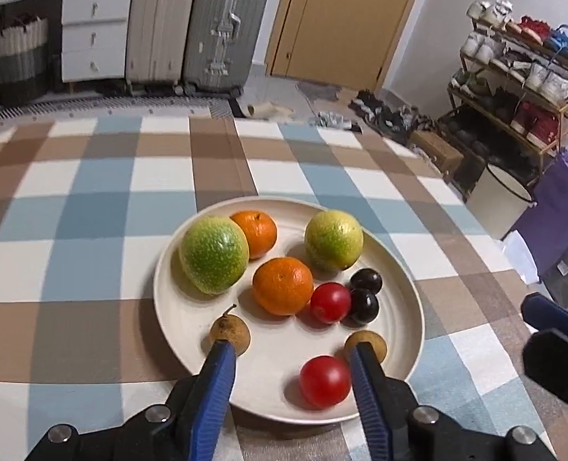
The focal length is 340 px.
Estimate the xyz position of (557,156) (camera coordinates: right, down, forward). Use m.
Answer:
(1.272, -0.387, 1.179)

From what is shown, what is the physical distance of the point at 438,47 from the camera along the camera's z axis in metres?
2.381

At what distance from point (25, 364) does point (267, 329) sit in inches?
7.84

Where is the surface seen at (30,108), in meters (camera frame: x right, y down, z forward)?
(-1.520, -0.774, 1.523)

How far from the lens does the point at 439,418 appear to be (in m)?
0.070

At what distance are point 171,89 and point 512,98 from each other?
200.2cm

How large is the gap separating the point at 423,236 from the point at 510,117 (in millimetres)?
1565

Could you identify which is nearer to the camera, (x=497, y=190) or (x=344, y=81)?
(x=497, y=190)

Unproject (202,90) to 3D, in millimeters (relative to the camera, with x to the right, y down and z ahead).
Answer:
(-513, -893, 1972)

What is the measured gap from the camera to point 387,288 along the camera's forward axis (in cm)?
31.8

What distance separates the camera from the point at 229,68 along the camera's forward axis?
6.211ft

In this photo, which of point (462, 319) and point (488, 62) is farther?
point (488, 62)

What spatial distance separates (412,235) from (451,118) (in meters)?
1.880

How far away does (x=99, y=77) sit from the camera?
171.9 centimetres

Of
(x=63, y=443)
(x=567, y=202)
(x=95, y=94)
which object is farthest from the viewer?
(x=95, y=94)

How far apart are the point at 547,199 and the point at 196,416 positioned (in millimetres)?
1681

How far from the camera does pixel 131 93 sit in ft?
5.981

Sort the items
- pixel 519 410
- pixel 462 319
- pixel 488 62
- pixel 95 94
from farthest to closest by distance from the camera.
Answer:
pixel 95 94 → pixel 488 62 → pixel 462 319 → pixel 519 410

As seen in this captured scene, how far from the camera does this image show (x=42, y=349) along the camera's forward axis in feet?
0.648

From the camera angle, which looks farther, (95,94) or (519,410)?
(95,94)

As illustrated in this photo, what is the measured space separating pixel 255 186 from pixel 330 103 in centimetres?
228.0

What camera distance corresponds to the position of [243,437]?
195 mm

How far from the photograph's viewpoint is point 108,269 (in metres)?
0.271
